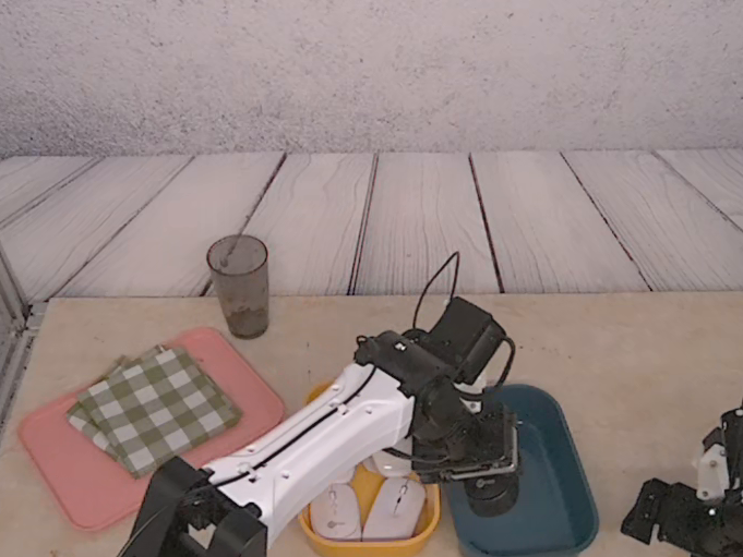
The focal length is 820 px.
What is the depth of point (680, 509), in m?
0.837
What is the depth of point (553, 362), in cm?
117.7
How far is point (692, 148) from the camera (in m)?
1.081
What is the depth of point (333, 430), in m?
0.617
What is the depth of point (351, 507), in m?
0.984
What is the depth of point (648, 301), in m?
1.253
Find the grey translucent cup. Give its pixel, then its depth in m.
(240, 263), 1.180 m
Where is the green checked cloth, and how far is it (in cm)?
(120, 414), 109.4 cm
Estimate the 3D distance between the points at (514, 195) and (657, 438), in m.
0.380
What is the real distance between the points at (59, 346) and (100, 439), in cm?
22.3
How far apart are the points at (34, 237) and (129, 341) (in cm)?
20.0
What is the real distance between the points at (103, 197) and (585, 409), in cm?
72.4
